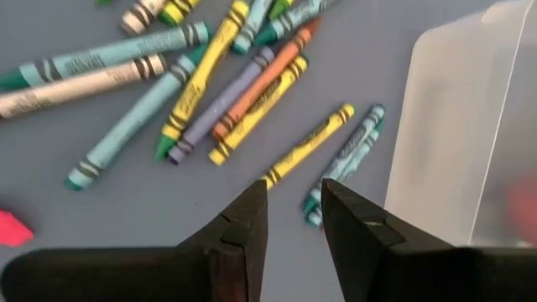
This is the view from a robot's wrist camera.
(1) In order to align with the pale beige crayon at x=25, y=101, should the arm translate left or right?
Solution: Left
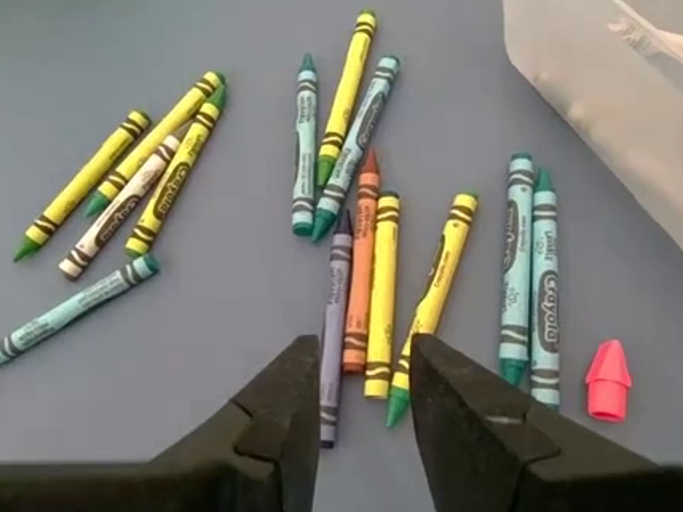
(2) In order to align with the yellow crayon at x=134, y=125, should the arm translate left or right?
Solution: Left
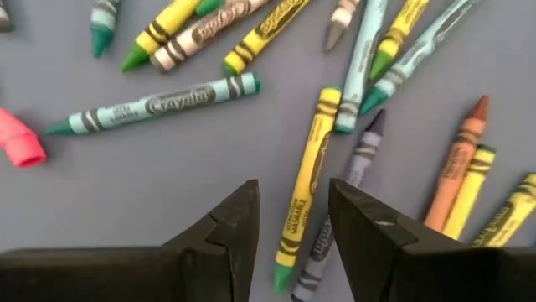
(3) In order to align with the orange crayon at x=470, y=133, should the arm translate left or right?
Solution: Right
